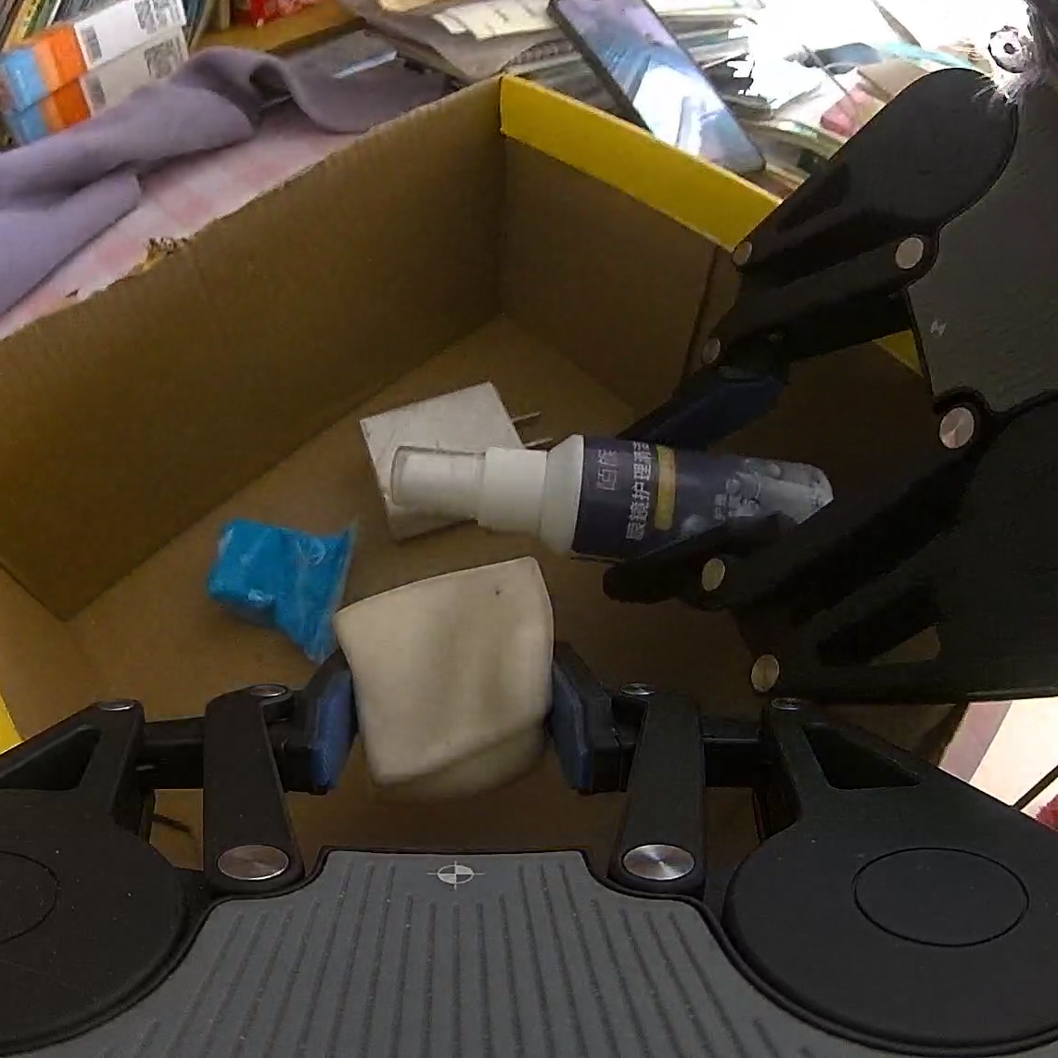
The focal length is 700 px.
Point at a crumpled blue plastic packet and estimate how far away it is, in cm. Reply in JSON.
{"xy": [280, 581], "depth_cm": 21.8}
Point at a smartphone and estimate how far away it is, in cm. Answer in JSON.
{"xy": [652, 80], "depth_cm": 35.7}
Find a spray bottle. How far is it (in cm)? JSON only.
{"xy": [604, 491], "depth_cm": 16.8}
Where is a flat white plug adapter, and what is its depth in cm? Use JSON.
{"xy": [452, 417], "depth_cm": 24.2}
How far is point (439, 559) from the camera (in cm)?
24.0
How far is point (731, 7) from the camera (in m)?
0.40
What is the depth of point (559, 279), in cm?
26.2
